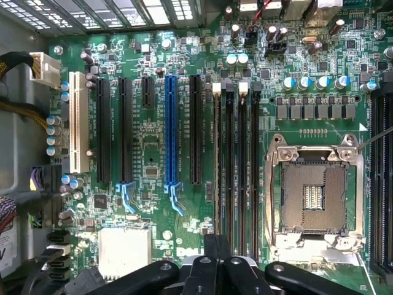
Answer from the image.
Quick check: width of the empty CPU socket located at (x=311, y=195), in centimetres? The empty CPU socket located at (x=311, y=195) has a width of 4.9 centimetres.
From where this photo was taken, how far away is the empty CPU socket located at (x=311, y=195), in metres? The empty CPU socket located at (x=311, y=195) lies at roughly 0.197 metres from the camera.
